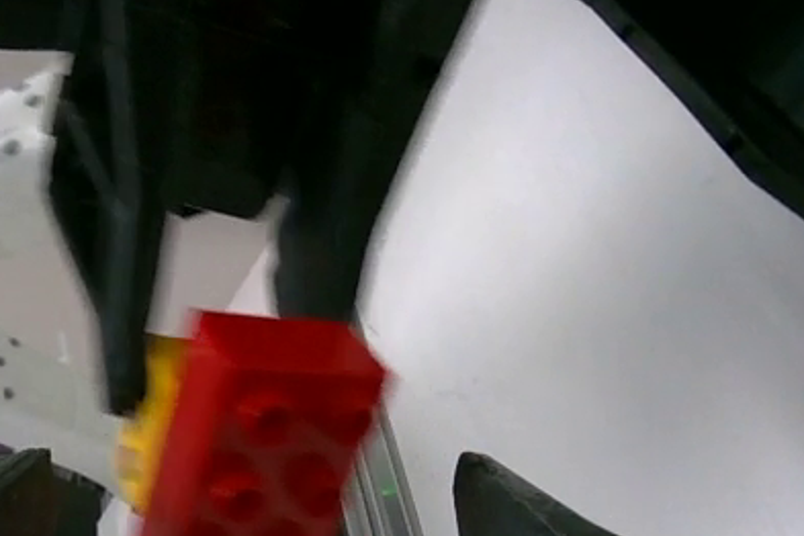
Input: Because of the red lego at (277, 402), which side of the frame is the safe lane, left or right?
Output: Right
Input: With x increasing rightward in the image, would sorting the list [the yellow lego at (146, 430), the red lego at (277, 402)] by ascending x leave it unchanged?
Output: Yes
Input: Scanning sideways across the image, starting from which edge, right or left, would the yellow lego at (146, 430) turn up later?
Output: Right
